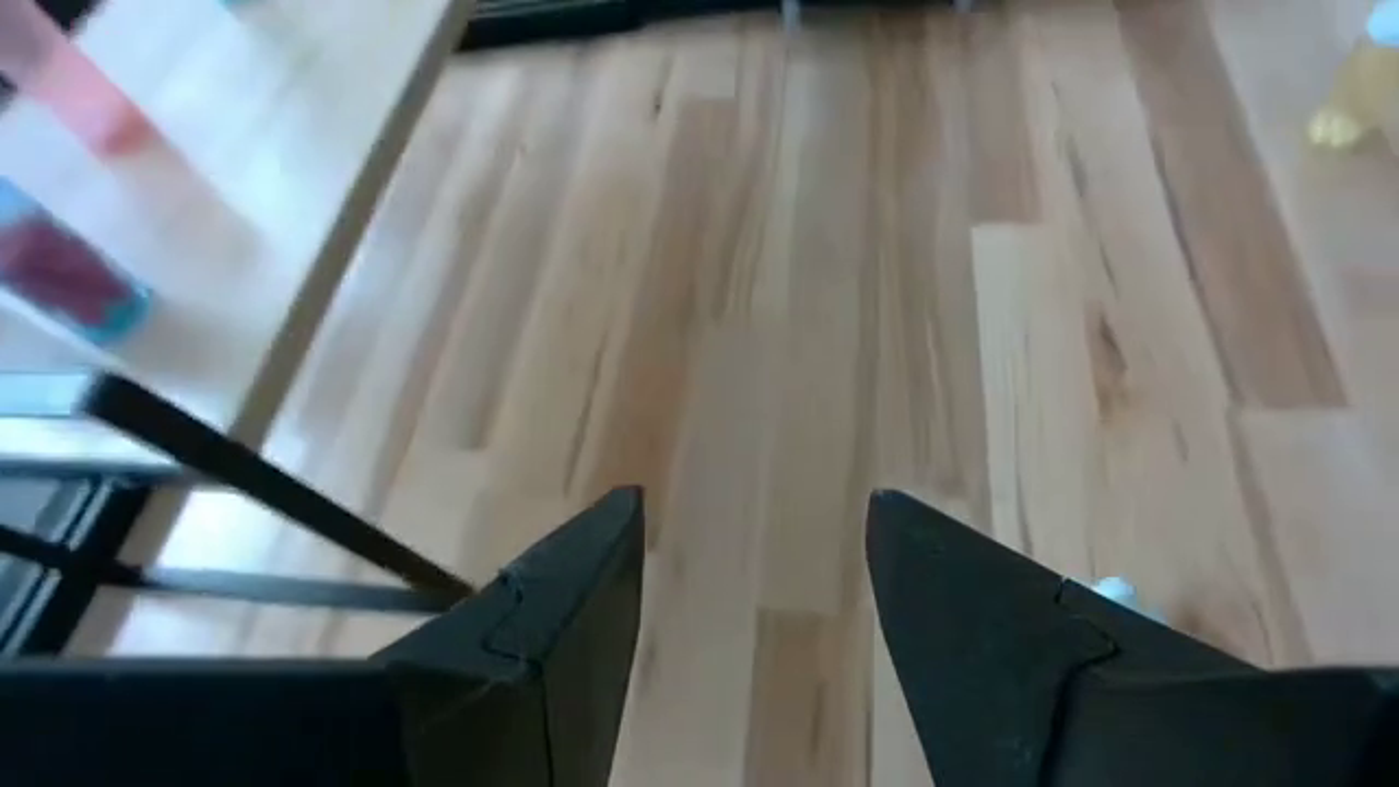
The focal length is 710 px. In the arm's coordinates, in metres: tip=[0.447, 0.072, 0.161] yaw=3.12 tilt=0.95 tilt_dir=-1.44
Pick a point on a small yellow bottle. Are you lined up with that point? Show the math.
Small yellow bottle: pixel (1362, 99)
Where the gripper would land, going straight down: (837, 713)
Error right in the image: about 0.255 m
Error up in the image: about 0.236 m
Image right, in the arm's axes = (cos(yaw), sin(yaw)) = (cos(3.12), sin(3.12)) = (-1.000, 0.022)
Image up, in the arm's axes = (-sin(yaw), cos(yaw)) = (-0.022, -1.000)
Move = error right * image right + error up * image up = 0.255 * (-1.000, 0.022) + 0.236 * (-0.022, -1.000) = (-0.260, -0.230) m
New position = tip + move = (0.447, 0.072) + (-0.260, -0.230) = (0.187, -0.158) m
Distance to move = sqrt((-0.260)^2 + (-0.230)^2) = 0.347 m
Lined up (within 0.02 m)? 0.347 >= 0.02, so no
